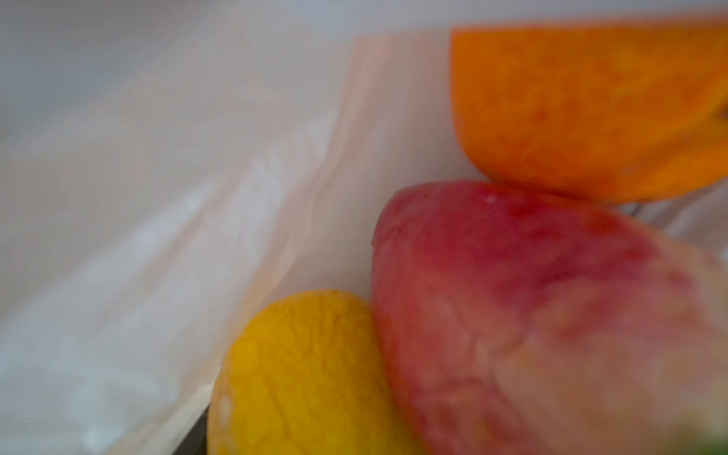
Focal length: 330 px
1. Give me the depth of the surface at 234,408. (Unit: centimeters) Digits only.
6.7
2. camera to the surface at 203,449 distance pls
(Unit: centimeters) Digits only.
7.0
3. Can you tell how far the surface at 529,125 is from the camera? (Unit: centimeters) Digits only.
7.4
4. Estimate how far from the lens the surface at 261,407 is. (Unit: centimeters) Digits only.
6.6
